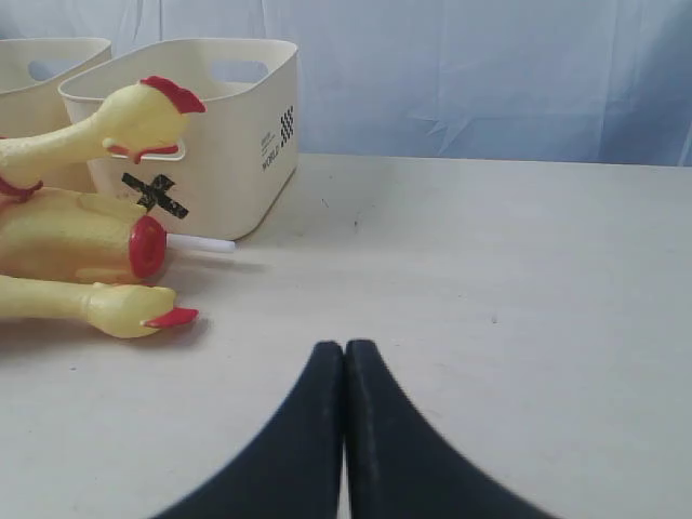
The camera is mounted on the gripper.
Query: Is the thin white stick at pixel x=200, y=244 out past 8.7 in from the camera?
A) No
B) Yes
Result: B
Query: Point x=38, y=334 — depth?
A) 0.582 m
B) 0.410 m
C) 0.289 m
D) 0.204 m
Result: B
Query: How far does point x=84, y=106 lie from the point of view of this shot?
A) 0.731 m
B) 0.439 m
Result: B
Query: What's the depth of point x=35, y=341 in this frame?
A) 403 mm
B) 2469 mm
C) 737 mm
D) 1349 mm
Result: A
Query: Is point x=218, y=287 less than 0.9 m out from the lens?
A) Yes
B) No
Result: A
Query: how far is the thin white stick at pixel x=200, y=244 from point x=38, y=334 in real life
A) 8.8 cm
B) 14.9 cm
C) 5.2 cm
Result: B
